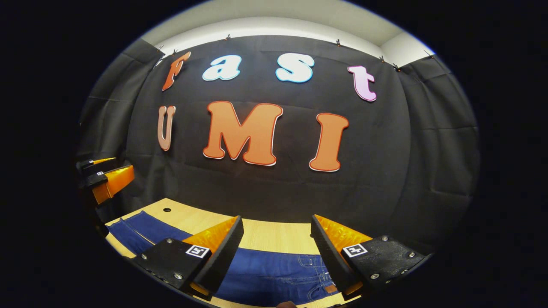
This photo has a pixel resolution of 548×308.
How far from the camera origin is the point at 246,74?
1.848 ft

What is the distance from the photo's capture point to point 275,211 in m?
0.665

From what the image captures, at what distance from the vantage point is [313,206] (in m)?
0.656

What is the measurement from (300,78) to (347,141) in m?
0.433

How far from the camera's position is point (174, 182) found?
63.7 centimetres

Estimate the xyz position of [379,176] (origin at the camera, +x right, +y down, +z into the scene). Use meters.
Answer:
(0.613, 0.129, 0.627)

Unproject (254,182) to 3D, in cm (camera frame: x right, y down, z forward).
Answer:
(-9.6, 13.4, 63.4)

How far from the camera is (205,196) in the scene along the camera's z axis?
65.5cm

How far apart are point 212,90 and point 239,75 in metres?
0.162

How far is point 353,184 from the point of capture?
637 millimetres

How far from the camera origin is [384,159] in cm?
61.7

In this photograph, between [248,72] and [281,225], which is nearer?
[248,72]

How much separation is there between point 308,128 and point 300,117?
6.7 centimetres

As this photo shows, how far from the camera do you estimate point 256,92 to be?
57.6 cm

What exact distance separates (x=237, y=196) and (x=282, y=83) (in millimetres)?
680

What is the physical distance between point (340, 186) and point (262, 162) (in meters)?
0.424

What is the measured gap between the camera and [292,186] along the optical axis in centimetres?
63.7

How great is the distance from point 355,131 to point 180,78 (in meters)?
1.080

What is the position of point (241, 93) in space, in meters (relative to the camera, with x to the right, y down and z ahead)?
(-0.160, -0.346, 0.575)
